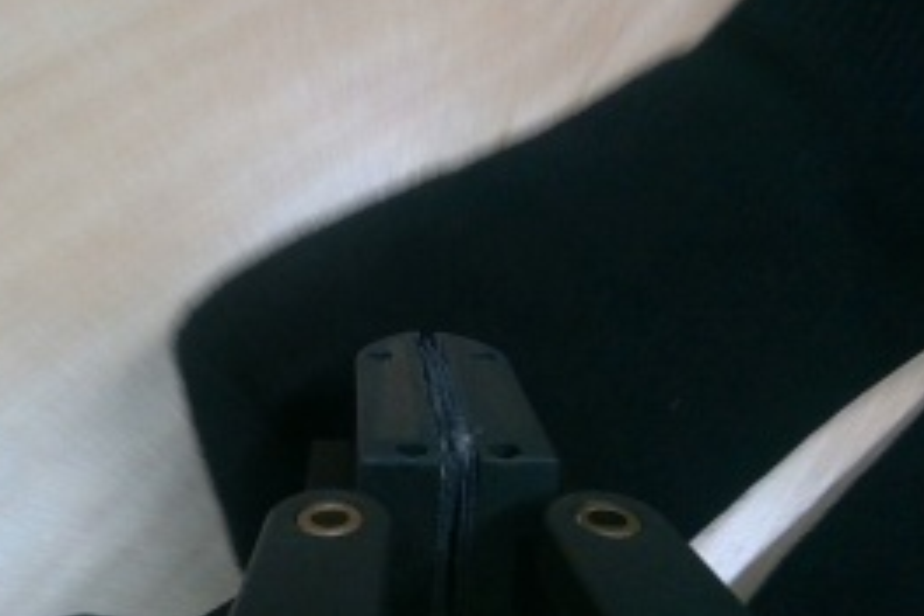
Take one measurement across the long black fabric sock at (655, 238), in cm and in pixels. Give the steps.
Real size ≈ 8.1 cm
Edges: (583, 114), (780, 453)
Size in the image = √((780 - 583)² + (453 - 114)²) = 392 px
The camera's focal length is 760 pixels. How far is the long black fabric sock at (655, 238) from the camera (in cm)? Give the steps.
Distance from the camera = focal length · real size / size in the image = 760 · 8.1 / 392 = 15.7 cm
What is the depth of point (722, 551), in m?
0.130
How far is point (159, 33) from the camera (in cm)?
16.4
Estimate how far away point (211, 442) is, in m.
0.129
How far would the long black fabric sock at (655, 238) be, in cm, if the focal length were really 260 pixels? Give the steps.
Distance from the camera = focal length · real size / size in the image = 260 · 8.1 / 392 = 5.4 cm
